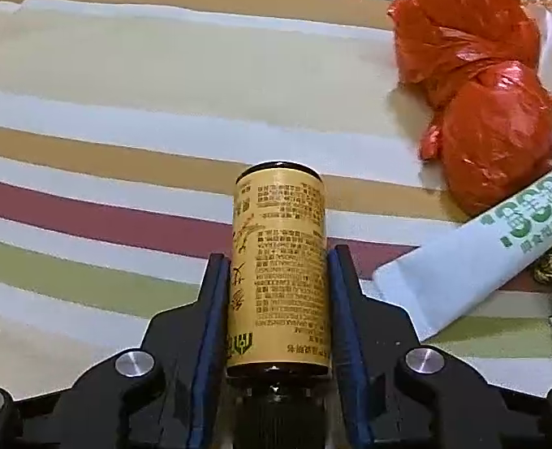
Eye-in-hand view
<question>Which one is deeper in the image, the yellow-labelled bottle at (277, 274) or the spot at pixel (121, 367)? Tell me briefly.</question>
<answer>The yellow-labelled bottle at (277, 274) is further away.</answer>
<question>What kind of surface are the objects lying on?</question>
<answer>A striped, multicoloured cloth-like surface</answer>
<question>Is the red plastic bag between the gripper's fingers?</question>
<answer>No</answer>
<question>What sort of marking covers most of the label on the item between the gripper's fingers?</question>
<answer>Small printed text</answer>
